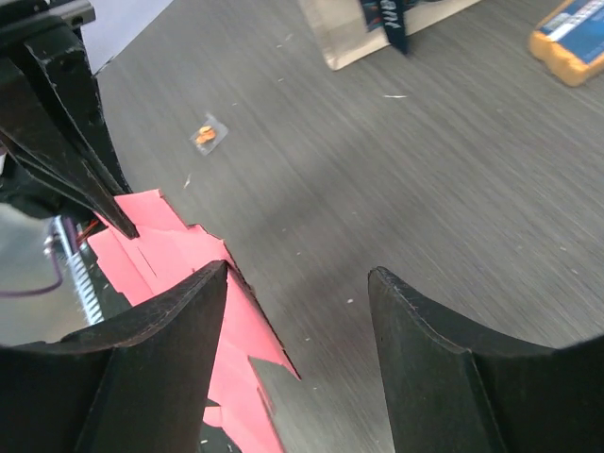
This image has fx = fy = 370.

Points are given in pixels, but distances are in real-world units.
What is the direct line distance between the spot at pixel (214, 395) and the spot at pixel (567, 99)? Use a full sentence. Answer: The spot at pixel (214, 395) and the spot at pixel (567, 99) sit about 43.6 cm from each other.
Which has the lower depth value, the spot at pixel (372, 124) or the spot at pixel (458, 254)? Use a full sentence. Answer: For the spot at pixel (372, 124) versus the spot at pixel (458, 254), closer to the camera is the spot at pixel (458, 254).
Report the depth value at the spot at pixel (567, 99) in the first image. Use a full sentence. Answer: The estimated depth of the spot at pixel (567, 99) in the first image from the camera is 35.9 cm.
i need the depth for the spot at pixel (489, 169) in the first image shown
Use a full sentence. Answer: The spot at pixel (489, 169) in the first image shown sits 37.1 cm from the camera.
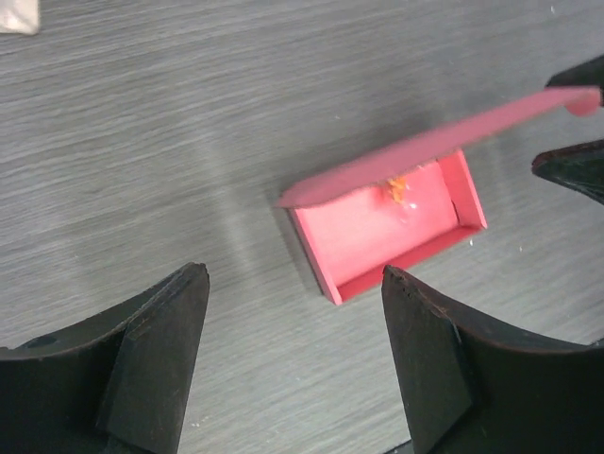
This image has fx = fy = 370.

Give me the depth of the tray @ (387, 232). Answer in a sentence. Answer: The camera's distance to the tray @ (387, 232) comes out to 27.5 cm.
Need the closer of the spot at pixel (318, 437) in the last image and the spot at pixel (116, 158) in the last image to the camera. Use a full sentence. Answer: Depth-wise, of the spot at pixel (318, 437) in the last image and the spot at pixel (116, 158) in the last image, the nearer is the spot at pixel (116, 158) in the last image.
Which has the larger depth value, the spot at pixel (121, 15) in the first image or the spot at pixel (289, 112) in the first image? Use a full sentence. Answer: Comparing how far the spot at pixel (121, 15) in the first image and the spot at pixel (289, 112) in the first image are from the camera, the farther is the spot at pixel (121, 15) in the first image.
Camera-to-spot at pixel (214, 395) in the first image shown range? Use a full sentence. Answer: The camera sees the spot at pixel (214, 395) in the first image shown at a depth of 32.2 cm.
